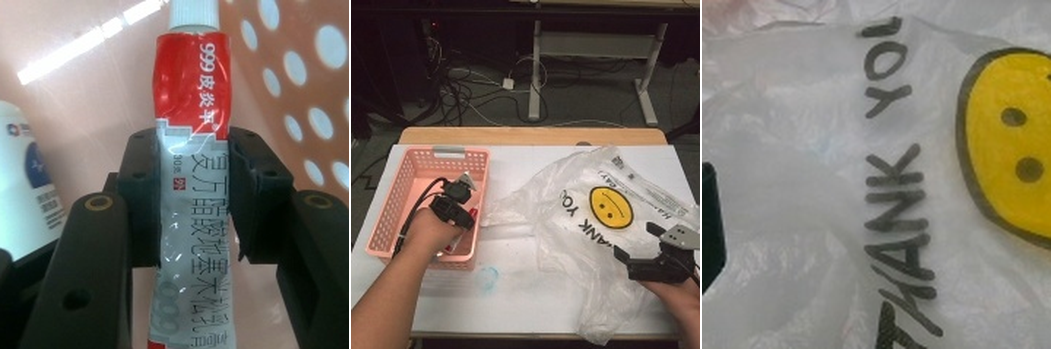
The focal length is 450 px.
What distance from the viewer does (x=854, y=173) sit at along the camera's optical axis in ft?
0.725

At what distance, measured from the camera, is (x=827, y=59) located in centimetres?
28.5

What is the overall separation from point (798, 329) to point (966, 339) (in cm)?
6.0

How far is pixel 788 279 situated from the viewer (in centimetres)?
18.2

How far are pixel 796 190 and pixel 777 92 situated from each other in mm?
95

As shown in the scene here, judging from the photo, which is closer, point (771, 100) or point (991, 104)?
point (991, 104)

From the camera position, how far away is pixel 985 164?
20.1 cm

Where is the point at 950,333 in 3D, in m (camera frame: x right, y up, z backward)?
(0.026, -0.056, -0.158)

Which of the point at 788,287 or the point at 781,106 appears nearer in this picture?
the point at 788,287

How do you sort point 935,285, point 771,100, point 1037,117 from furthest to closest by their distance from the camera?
1. point 771,100
2. point 1037,117
3. point 935,285

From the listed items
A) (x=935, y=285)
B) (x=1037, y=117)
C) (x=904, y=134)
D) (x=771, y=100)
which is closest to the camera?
(x=935, y=285)

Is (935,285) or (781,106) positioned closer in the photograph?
(935,285)

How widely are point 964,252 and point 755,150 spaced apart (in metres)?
0.125

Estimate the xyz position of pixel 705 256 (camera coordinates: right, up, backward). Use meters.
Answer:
(-0.030, -0.015, -0.083)

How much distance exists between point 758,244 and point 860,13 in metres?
0.188

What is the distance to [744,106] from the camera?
0.275 metres

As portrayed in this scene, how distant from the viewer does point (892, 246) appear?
18.7 cm

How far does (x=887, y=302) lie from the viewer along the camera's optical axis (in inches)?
6.68

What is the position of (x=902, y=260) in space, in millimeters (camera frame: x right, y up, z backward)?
(11, -35, -182)

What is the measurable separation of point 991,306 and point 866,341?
4.7 centimetres

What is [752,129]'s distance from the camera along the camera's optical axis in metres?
0.257

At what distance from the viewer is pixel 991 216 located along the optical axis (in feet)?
0.630
